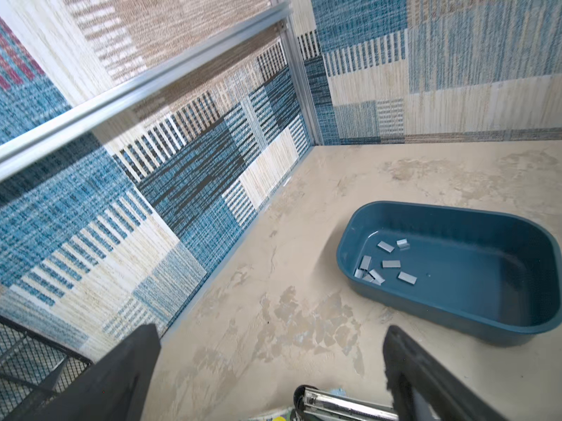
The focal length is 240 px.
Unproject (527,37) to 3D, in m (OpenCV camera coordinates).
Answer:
(0.462, -0.304, 0.462)

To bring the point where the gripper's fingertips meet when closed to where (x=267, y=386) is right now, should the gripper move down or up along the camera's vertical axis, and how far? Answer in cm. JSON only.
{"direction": "down", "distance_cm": 19.3}

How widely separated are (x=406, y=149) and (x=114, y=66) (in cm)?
66.0

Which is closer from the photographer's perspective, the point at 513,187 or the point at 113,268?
the point at 113,268

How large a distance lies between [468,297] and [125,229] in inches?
22.06

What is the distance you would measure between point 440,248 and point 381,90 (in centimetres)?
44.2

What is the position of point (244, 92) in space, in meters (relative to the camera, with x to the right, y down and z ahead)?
(-0.096, -0.287, 0.601)

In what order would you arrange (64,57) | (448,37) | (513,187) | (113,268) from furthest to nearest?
(448,37) → (513,187) → (113,268) → (64,57)

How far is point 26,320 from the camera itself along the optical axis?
333 millimetres

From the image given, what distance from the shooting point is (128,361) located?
2.94 inches

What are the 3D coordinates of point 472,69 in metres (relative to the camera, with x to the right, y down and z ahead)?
(0.416, -0.288, 0.531)

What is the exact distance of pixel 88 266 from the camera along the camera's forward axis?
38.5cm

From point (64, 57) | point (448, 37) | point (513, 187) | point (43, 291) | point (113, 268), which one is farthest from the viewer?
point (448, 37)

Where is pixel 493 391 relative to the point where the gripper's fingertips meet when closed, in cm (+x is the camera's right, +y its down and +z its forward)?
(23.9, 13.8, 18.5)

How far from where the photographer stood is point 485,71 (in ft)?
1.714

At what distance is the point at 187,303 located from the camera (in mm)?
542

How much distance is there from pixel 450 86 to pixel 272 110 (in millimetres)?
441

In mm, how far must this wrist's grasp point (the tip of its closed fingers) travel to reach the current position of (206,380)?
378

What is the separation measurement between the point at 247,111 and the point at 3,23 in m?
0.433

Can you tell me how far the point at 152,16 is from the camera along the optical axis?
15.70 inches

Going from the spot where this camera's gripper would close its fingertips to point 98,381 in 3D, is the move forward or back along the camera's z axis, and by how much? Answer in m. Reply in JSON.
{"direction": "back", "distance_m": 0.032}

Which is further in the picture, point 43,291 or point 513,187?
point 513,187

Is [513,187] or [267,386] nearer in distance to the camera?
[267,386]

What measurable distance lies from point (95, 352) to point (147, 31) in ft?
1.776

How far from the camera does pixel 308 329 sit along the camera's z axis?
0.390m

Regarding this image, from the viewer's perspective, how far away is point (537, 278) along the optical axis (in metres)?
0.325

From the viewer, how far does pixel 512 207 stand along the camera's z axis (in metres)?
0.424
